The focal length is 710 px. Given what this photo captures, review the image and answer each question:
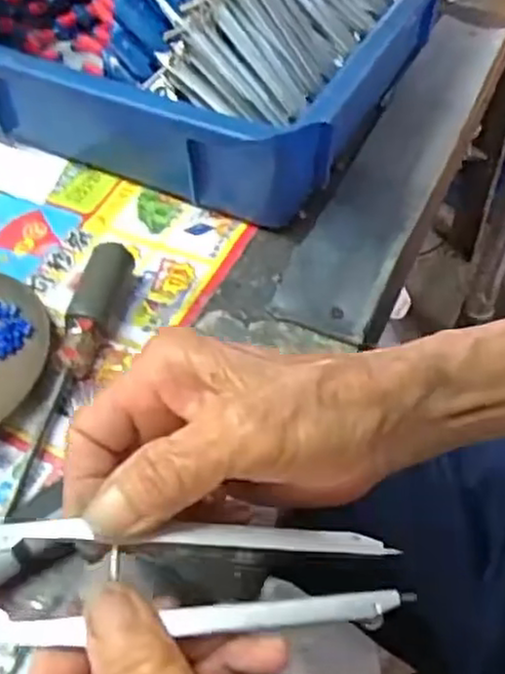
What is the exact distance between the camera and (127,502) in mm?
212

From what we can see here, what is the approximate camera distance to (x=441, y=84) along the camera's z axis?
0.50m

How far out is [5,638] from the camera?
0.27 meters

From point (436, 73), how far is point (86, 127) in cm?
25.4

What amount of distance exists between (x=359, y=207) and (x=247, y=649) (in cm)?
27.6

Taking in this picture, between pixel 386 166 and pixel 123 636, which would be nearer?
pixel 123 636

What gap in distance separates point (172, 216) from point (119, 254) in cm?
6.5

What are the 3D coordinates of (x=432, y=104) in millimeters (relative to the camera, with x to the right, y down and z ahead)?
(123, -161, 484)

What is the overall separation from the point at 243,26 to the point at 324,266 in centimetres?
14.4

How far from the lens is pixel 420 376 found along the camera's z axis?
234 millimetres

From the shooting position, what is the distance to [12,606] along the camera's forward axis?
275mm

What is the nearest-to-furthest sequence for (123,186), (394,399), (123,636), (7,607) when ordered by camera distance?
(123,636), (394,399), (7,607), (123,186)

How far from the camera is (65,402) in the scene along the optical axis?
1.108 ft

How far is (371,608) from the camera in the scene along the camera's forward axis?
0.22m

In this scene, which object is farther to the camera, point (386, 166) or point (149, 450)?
point (386, 166)

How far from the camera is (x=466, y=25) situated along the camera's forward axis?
1.816 feet

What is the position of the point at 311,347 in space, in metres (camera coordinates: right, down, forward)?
(0.029, 0.005, 0.359)

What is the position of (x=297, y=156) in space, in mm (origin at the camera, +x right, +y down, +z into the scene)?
(26, -107, 415)

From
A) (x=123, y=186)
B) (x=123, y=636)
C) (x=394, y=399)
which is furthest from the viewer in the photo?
(x=123, y=186)

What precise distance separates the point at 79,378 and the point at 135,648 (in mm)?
175

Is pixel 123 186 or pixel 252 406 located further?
pixel 123 186

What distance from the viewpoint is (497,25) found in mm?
560

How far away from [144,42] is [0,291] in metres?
0.16
